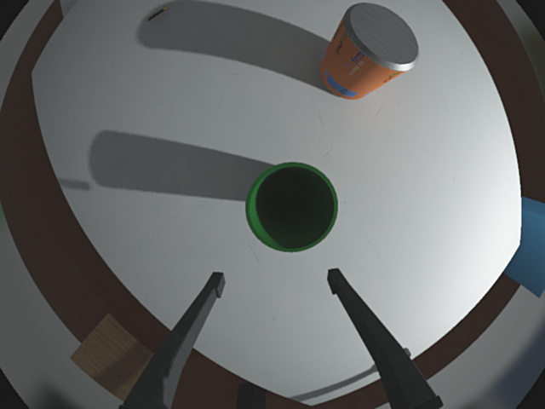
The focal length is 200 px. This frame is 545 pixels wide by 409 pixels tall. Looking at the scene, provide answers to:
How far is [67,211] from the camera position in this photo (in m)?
1.030

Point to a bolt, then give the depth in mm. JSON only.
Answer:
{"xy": [157, 13], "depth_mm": 168}

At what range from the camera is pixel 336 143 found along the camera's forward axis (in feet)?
0.741

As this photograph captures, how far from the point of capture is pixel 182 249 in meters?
0.263

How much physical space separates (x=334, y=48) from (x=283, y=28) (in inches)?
4.40

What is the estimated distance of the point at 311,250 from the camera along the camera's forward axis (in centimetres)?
25.9

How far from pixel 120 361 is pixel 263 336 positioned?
6.451 feet

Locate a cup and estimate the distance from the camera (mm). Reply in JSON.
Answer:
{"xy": [291, 207], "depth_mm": 226}

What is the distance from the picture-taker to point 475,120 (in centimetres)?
20.2

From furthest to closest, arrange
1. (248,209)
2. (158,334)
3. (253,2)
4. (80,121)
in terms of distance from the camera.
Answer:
(158,334) → (80,121) → (253,2) → (248,209)

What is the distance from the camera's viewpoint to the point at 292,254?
26.1 cm

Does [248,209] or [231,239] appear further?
[231,239]

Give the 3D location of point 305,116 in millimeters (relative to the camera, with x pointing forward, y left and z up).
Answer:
(219, -39, 106)

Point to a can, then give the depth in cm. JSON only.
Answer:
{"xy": [367, 51], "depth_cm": 10.5}

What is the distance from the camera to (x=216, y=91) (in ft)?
0.695

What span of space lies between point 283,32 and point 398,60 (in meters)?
0.166

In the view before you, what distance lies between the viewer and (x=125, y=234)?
0.854 ft

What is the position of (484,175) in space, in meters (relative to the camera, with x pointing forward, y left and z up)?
(0.225, -0.424, 0.057)

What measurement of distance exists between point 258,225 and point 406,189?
22.3 centimetres
